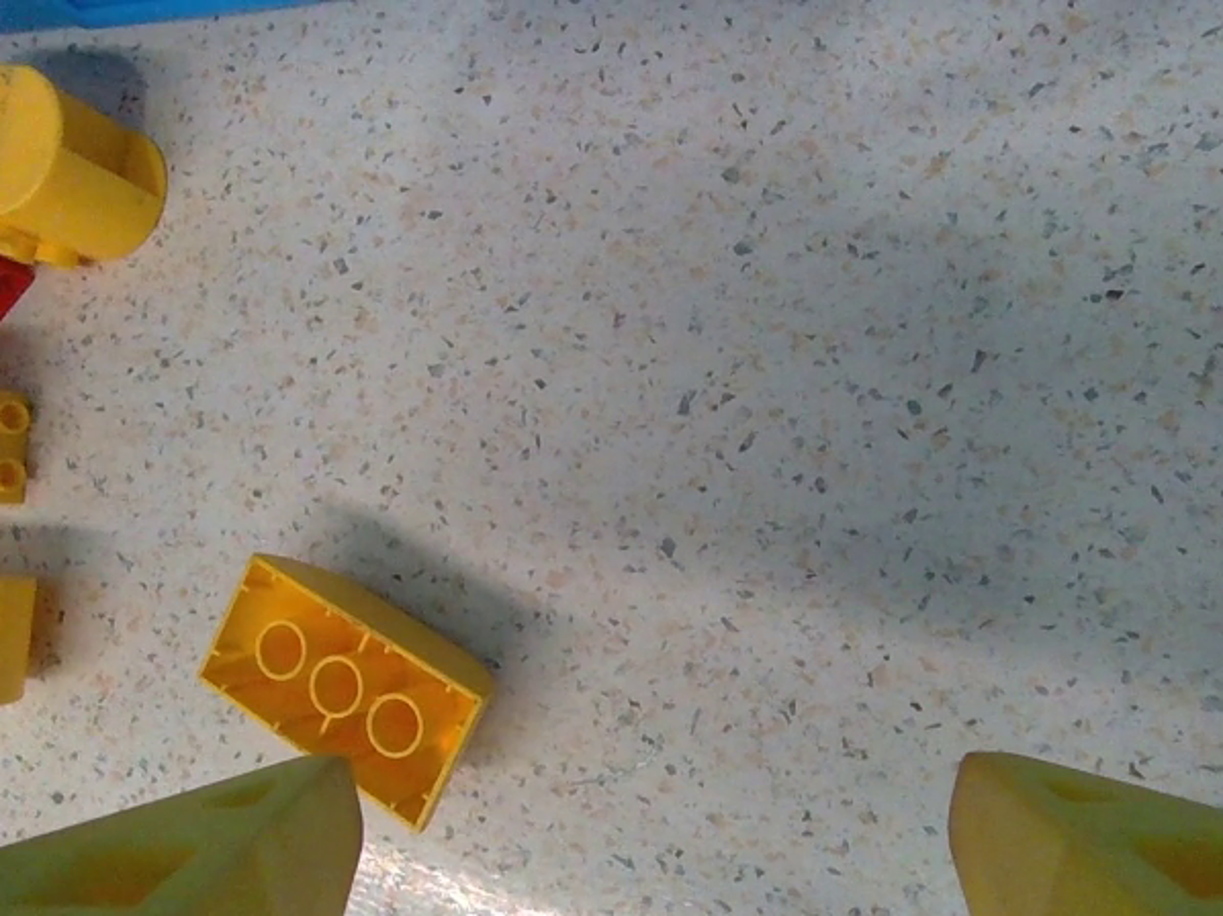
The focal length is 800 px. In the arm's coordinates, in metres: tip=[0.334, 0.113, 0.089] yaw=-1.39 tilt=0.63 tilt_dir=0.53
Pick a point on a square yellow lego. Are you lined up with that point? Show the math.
Square yellow lego: at (326, 663)
Where the gripper would land if lowered vertically: (743, 707)
Error right in the picture ~ -0.086 m
Error up in the picture ~ 0.010 m
Picture right, in the arm's axes = (cos(yaw), sin(yaw)) = (cos(-1.39), sin(-1.39)) = (0.180, -0.984)
Picture up, in the arm's axes = (-sin(yaw), cos(yaw)) = (0.984, 0.180)
Move = error right * picture right + error up * picture up = -0.086 * (0.180, -0.984) + 0.010 * (0.984, 0.180) = (-0.006, 0.086) m
Target = tip + move = (0.334, 0.113) + (-0.006, 0.086) = (0.328, 0.199) m
Length of the move = sqrt((-0.006)**2 + 0.086**2) = 0.086 m
Lined up (within 0.02 m)? 0.086 >= 0.02, so no
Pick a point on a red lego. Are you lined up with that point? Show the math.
Red lego: at (9, 277)
Where the gripper would land if lowered vertically: (743, 707)
Error right in the picture ~ -0.206 m
Error up in the picture ~ 0.116 m
Picture right, in the arm's axes = (cos(yaw), sin(yaw)) = (cos(-1.39), sin(-1.39)) = (0.180, -0.984)
Picture up, in the arm's axes = (-sin(yaw), cos(yaw)) = (0.984, 0.180)
Move = error right * picture right + error up * picture up = -0.206 * (0.180, -0.984) + 0.116 * (0.984, 0.180) = (0.077, 0.224) m
Target = tip + move = (0.334, 0.113) + (0.077, 0.224) = (0.411, 0.337) m
Length of the move = sqrt(0.077**2 + 0.224**2) = 0.237 m
Lined up (within 0.02 m)? 0.237 >= 0.02, so no
